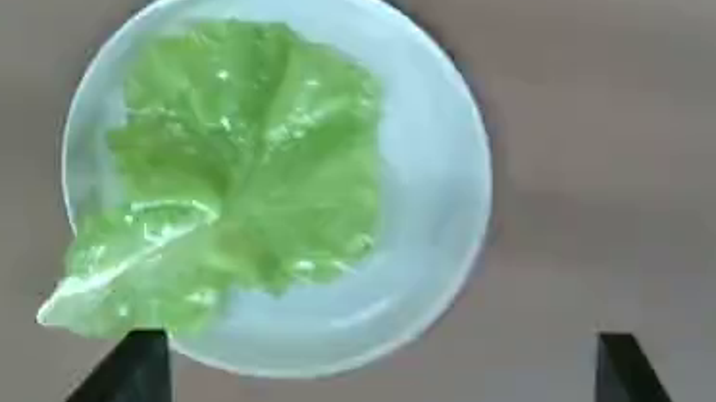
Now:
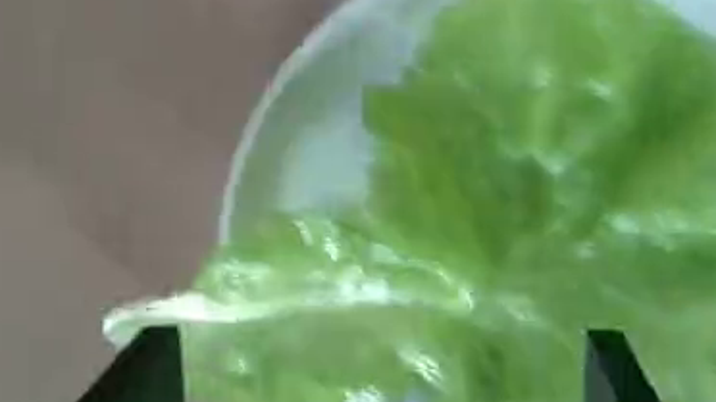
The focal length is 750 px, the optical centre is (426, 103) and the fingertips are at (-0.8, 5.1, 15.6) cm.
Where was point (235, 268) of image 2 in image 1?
[86, 252]
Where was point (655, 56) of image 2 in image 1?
[241, 45]
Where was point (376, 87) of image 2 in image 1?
[110, 130]
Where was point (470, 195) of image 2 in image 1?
[184, 158]
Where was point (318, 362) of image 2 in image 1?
[163, 287]
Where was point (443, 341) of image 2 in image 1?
[227, 244]
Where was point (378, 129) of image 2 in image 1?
[115, 149]
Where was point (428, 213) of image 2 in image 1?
[155, 178]
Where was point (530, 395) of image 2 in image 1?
[290, 251]
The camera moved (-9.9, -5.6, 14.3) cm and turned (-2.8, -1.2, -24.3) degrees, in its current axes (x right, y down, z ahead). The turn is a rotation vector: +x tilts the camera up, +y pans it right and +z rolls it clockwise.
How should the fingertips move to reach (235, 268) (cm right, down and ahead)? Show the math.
Same point in image 1: (86, 252)
Lens distortion: small
Corrected for the turn = (86, 252) rotated by (2.8, 1.2, 24.3) degrees = (82, 67)
Disparity in y = 67 - 268 = -201 px
Pixels from centre = 67 - 103 = -36 px
Depth = (focal length * move down - pixels from centre * move ahead) / disparity = (750 * (-5.6) - (-36) * 14.3) / (-201) = (-4200 - (-514.8)) / (-201) = -3685.2 / (-201) = 18.3 cm
Right of the camera = (x - centre x) * depth / focal length = (235 - 426) * 18.3 / 750 = -4.7 cm
Down from the camera = (y - centre y) * depth / focal length = (268 - 103) * 18.3 / 750 = 4.0 cm
From the fingertips = (right, down, depth) - fingertips = (-4.7, 4.0, 18.3) - (-0.8, 5.1, 15.6) = (-3.9, -1.1, 2.7) cm
Is that point where the fingertips would close? no
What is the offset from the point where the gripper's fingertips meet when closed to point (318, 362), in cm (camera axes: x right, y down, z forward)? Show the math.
Same point in image 1: (163, 287)
Lens distortion: small
Corrected for the turn = (163, 287) rotated by (2.8, 1.2, 24.3) degrees = (138, 130)
Disparity in y = 130 - 362 = -232 px
Pixels from centre = 130 - 103 = 27 px
Depth = (focal length * move down - pixels from centre * move ahead) / disparity = (750 * (-5.6) - 27 * 14.3) / (-232) = (-4200 - 386.1) / (-232) = -4586.1 / (-232) = 19.8 cm
Right of the camera = (x - centre x) * depth / focal length = (318 - 426) * 19.8 / 750 = -2.9 cm
Down from the camera = (y - centre y) * depth / focal length = (362 - 103) * 19.8 / 750 = 6.8 cm
From the fingertips = (right, down, depth) - fingertips = (-2.9, 6.8, 19.8) - (-0.8, 5.1, 15.6) = (-2.1, 1.7, 4.2) cm
Is that point where the fingertips would close? no
